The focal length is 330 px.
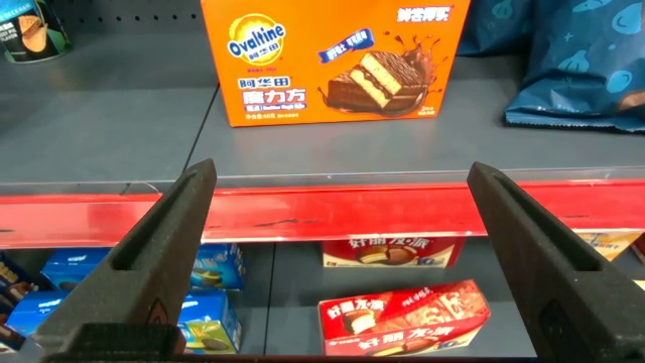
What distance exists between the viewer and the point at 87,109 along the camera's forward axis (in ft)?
1.02

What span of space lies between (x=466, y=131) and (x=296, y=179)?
0.15m

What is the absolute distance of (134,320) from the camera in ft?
0.21

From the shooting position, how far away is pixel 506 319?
572mm

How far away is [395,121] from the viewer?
0.28 metres

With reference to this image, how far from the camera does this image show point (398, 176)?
236mm

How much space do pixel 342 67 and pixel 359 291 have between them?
0.47 meters

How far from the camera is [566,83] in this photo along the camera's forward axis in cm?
25.2

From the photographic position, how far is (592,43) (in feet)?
0.79

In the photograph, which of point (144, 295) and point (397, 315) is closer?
point (144, 295)

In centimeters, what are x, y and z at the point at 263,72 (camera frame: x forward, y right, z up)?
(24.6, -4.3, 8.1)

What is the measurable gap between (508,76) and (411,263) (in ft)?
1.34

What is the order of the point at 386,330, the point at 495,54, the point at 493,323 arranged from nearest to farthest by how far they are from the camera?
the point at 495,54, the point at 386,330, the point at 493,323

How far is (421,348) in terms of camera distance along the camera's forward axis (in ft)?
1.65

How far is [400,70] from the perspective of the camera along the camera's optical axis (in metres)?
0.25

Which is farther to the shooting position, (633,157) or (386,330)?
(386,330)

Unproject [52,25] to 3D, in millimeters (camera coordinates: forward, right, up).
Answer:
(382, -315, 182)

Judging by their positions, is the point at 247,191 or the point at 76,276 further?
the point at 76,276

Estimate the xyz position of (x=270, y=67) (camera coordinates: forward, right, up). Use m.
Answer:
(0.243, -0.037, 0.084)

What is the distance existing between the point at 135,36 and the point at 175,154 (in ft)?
0.96

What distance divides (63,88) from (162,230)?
14.11 inches

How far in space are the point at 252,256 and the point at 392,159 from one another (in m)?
0.49

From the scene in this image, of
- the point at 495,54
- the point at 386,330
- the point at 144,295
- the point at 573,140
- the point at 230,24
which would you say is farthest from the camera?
the point at 386,330
